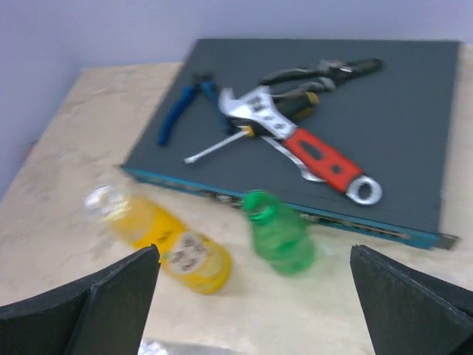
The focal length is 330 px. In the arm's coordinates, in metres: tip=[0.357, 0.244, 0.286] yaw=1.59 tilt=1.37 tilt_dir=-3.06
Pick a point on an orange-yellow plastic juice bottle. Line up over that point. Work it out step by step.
Orange-yellow plastic juice bottle: at (196, 261)
Where the gripper would land: (330, 346)
Gap right in the picture ≈ -0.114 m
Gap up in the picture ≈ 0.073 m
Picture right, in the arm's axes = (cos(yaw), sin(yaw)) = (cos(1.59), sin(1.59)) = (-0.019, 1.000)
Picture up, in the arm's axes = (-sin(yaw), cos(yaw)) = (-1.000, -0.019)
Move = gap right × picture right + gap up × picture up = -0.114 × (-0.019, 1.000) + 0.073 × (-1.000, -0.019) = (-0.071, -0.115) m
Goal = tip + move = (0.357, 0.244) + (-0.071, -0.115) = (0.286, 0.129) m
Length of the move = √((-0.071)² + (-0.115)²) = 0.135 m
Lined up before moving (within 0.02 m)? 0.135 ≥ 0.02, so no
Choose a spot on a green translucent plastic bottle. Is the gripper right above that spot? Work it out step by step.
Green translucent plastic bottle: at (282, 243)
Where the gripper would land: (330, 346)
Gap right in the picture ≈ -0.021 m
Gap up in the picture ≈ 0.074 m
Picture right, in the arm's axes = (cos(yaw), sin(yaw)) = (cos(1.59), sin(1.59)) = (-0.019, 1.000)
Picture up, in the arm's axes = (-sin(yaw), cos(yaw)) = (-1.000, -0.019)
Move = gap right × picture right + gap up × picture up = -0.021 × (-0.019, 1.000) + 0.074 × (-1.000, -0.019) = (-0.074, -0.022) m
Goal = tip + move = (0.357, 0.244) + (-0.074, -0.022) = (0.283, 0.222) m
Length of the move = √((-0.074)² + (-0.022)²) = 0.077 m
Lined up (within 0.02 m)? 0.077 ≥ 0.02, so no
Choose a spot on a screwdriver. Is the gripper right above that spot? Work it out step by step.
Screwdriver: at (295, 106)
Where the gripper would land: (330, 346)
Gap right in the picture ≈ 0.004 m
Gap up in the picture ≈ 0.276 m
Picture right, in the arm's axes = (cos(yaw), sin(yaw)) = (cos(1.59), sin(1.59)) = (-0.019, 1.000)
Picture up, in the arm's axes = (-sin(yaw), cos(yaw)) = (-1.000, -0.019)
Move = gap right × picture right + gap up × picture up = 0.004 × (-0.019, 1.000) + 0.276 × (-1.000, -0.019) = (-0.276, -0.001) m
Goal = tip + move = (0.357, 0.244) + (-0.276, -0.001) = (0.081, 0.243) m
Length of the move = √((-0.276)² + (-0.001)²) = 0.276 m
Lined up (within 0.02 m)? 0.276 ≥ 0.02, so no
